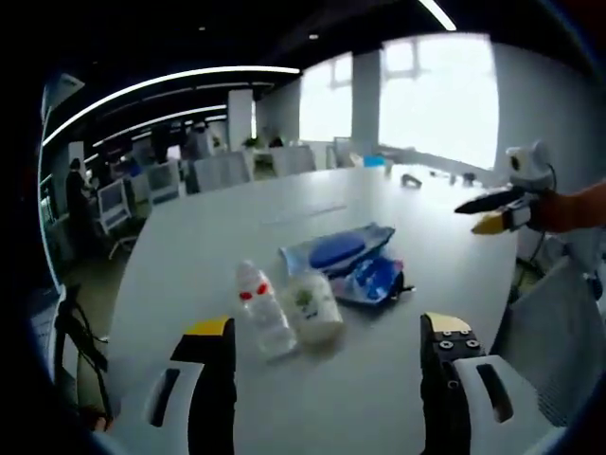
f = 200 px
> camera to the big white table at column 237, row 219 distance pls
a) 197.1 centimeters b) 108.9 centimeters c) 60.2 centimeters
c) 60.2 centimeters
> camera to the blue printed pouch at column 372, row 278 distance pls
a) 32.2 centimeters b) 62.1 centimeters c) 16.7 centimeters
a) 32.2 centimeters
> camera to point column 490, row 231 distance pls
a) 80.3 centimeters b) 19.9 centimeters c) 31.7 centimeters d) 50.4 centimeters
b) 19.9 centimeters
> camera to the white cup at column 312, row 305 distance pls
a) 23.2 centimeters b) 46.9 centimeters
a) 23.2 centimeters
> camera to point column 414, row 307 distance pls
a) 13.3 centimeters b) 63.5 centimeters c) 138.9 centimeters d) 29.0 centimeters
d) 29.0 centimeters
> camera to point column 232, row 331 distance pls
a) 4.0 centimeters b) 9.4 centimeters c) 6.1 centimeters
b) 9.4 centimeters
